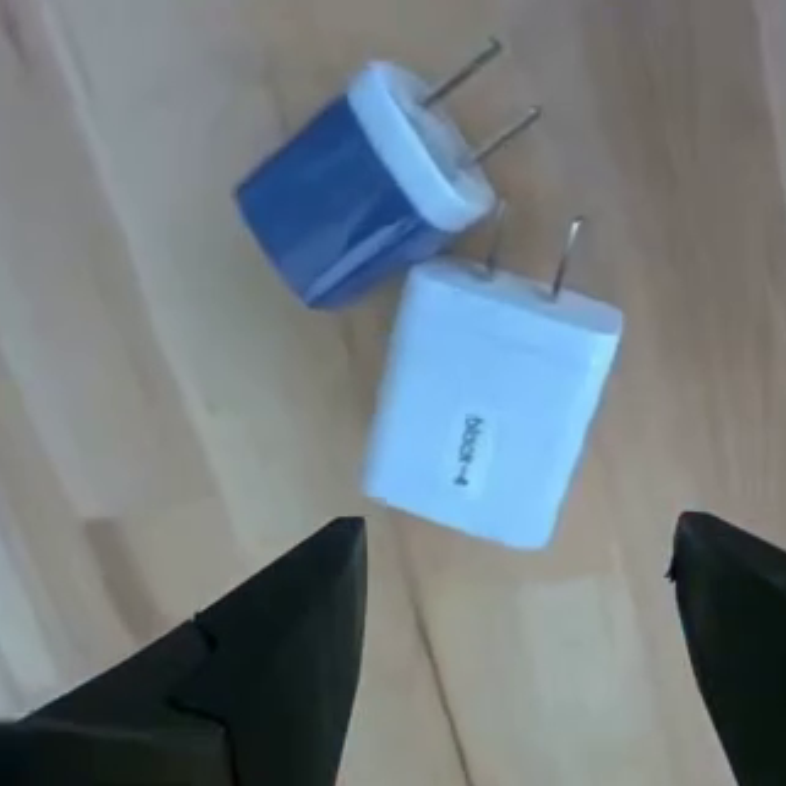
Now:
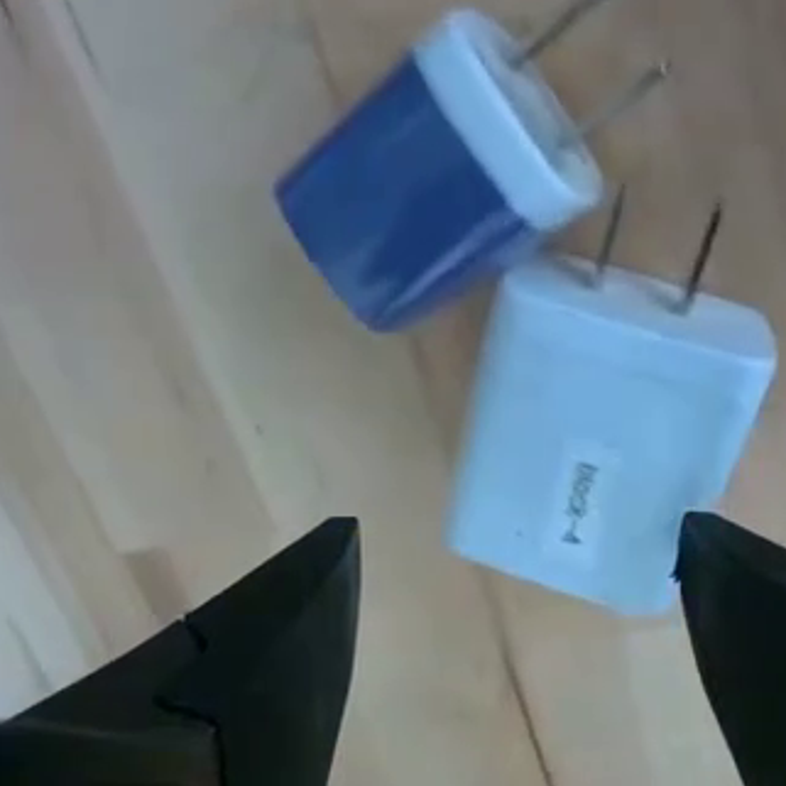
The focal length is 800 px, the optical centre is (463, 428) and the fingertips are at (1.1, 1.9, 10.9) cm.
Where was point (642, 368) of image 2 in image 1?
[519, 341]
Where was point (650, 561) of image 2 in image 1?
[527, 501]
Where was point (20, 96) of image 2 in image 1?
[22, 108]
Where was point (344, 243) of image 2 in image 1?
[291, 237]
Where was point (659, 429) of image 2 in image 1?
[533, 389]
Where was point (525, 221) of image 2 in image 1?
[430, 224]
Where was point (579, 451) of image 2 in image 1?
[470, 408]
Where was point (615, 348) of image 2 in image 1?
[500, 326]
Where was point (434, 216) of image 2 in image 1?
[361, 218]
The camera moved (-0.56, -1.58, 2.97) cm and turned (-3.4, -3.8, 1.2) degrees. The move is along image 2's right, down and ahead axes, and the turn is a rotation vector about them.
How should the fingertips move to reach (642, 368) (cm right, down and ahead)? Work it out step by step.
In image 1: (519, 341)
Lens distortion: small
With the camera's turn undone = (519, 341) rotated by (3.4, 3.8, -1.2) degrees = (571, 290)
Parallax in y = 290 - 368 = -78 px
Pixels from centre = 290 - 428 = -138 px
Depth = (focal length · move down - pixels from centre · move ahead) / parallax = (800 · (-1.58) - (-138) · 2.97) / (-78) = (-1264 - (-409.86)) / (-78) = -854.14 / (-78) = 11.0 cm
Right of the camera = (x - centre x) · depth / focal length = (642 - 463) · 11.0 / 800 = 2.5 cm
Down from the camera = (y - centre y) · depth / focal length = (368 - 428) · 11.0 / 800 = -0.8 cm
Offset = (right, down, depth) - fingertips = (2.5, -0.8, 11.0) - (1.1, 1.9, 10.9) = (1.4, -2.7, 0.1) cm
If I closed now, would that point be between the fingertips? no
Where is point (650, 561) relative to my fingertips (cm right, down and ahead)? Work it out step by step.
In image 1: (527, 501)
Lens distortion: small
With the camera's turn undone = (527, 501) rotated by (3.4, 3.8, -1.2) degrees = (581, 452)
Parallax in y = 452 - 561 = -109 px
Pixels from centre = 452 - 428 = 24 px
Depth = (focal length · move down - pixels from centre · move ahead) / parallax = (800 · (-1.58) - 24 · 2.97) / (-109) = (-1264 - 71.28) / (-109) = -1335.28 / (-109) = 12.3 cm
Right of the camera = (x - centre x) · depth / focal length = (650 - 463) · 12.3 / 800 = 2.9 cm
Down from the camera = (y - centre y) · depth / focal length = (561 - 428) · 12.3 / 800 = 2.0 cm
Offset = (right, down, depth) - fingertips = (2.9, 2.0, 12.3) - (1.1, 1.9, 10.9) = (1.8, 0.1, 1.4) cm
If I closed now, would that point be between the fingertips? maybe
